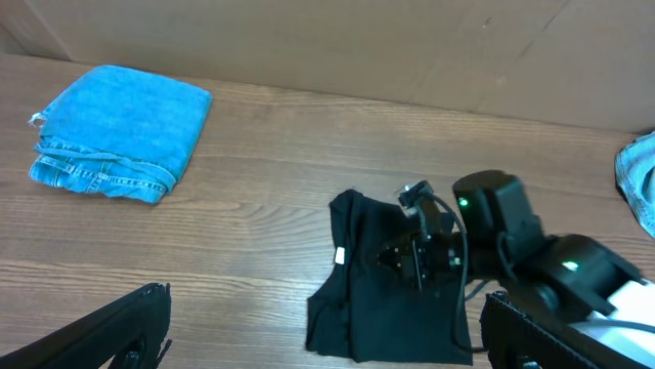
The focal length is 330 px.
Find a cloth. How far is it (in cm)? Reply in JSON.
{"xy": [121, 127], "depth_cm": 54.0}
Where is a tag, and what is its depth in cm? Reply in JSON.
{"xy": [340, 256], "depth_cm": 55.2}
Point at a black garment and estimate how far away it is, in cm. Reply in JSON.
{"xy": [381, 322], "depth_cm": 50.3}
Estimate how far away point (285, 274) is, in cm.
54.0
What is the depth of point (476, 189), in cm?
34.4
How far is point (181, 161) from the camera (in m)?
0.551
